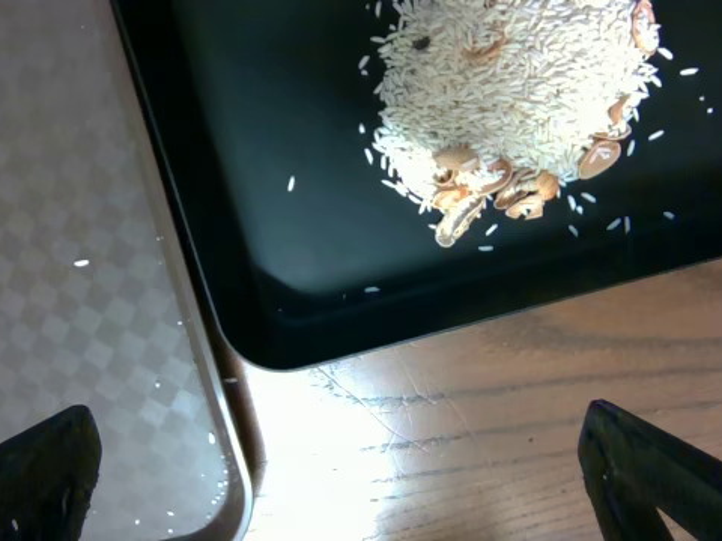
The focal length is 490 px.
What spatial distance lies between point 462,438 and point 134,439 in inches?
6.44

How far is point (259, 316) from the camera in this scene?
0.738ft

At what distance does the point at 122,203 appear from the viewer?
22.1cm

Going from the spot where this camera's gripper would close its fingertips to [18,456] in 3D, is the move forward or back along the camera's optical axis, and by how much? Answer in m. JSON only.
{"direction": "back", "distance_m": 0.024}

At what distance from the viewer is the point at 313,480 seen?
245 mm

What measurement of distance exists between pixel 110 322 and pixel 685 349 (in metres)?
0.27

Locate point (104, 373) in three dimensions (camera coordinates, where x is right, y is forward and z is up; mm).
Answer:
(-127, 233, -51)

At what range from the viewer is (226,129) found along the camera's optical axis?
0.713ft

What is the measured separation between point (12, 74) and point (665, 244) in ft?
0.99

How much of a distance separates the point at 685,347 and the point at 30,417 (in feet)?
1.05

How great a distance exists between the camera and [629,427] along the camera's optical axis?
0.08 metres

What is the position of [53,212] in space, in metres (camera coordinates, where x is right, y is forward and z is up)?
(-0.146, 0.222, 0.028)

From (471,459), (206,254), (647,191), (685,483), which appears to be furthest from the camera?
(471,459)

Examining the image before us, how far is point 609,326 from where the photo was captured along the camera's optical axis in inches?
9.21

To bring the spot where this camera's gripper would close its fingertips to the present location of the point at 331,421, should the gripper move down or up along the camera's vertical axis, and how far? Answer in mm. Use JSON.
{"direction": "down", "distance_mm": 40}

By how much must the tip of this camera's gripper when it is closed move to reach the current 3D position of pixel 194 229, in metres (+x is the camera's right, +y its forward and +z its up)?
(-0.062, 0.102, 0.051)

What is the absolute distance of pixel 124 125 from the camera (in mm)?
216

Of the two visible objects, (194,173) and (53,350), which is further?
(53,350)

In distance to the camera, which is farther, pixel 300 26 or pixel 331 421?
pixel 331 421

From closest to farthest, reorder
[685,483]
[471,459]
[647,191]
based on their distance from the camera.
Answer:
[685,483]
[647,191]
[471,459]

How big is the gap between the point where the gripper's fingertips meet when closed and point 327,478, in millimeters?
166

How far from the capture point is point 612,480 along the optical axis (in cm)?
8.8

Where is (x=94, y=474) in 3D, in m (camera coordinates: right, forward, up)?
(-0.053, 0.093, -0.041)

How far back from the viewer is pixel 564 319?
23.3 centimetres

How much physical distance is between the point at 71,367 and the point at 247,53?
17.4 centimetres

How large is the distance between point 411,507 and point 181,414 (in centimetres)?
12.4

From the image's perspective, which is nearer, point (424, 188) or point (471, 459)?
point (424, 188)
